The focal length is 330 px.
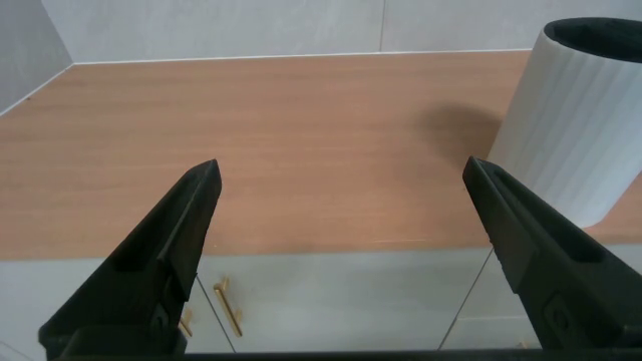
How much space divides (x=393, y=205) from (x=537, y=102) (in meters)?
0.187

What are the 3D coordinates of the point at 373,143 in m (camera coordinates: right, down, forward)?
(0.080, -0.058, 0.501)

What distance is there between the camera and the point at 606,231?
0.368 metres

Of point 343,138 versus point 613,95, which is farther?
point 343,138

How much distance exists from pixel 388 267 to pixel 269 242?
0.149 metres

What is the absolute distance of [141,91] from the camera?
65.1 cm

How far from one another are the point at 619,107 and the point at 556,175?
0.281 ft

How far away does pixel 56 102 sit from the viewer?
2.047 ft

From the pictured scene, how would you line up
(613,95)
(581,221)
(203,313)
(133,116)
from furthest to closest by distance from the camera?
(133,116), (203,313), (581,221), (613,95)

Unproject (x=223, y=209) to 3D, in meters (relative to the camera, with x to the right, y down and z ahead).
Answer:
(-0.120, 0.034, 0.398)

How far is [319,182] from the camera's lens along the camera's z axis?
0.434 meters

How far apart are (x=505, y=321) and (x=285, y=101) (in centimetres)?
56.0

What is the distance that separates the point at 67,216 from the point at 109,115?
255 mm

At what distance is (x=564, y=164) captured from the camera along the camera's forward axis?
0.335 m

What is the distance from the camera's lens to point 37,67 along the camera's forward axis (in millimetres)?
674

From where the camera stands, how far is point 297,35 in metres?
0.757

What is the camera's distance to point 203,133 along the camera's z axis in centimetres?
52.8

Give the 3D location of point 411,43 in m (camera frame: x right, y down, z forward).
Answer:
(0.218, -0.334, 0.786)

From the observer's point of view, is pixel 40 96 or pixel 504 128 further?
pixel 40 96

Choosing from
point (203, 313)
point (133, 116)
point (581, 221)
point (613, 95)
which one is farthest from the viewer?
point (133, 116)

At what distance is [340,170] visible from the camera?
0.452 m

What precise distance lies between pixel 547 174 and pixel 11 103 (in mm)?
896
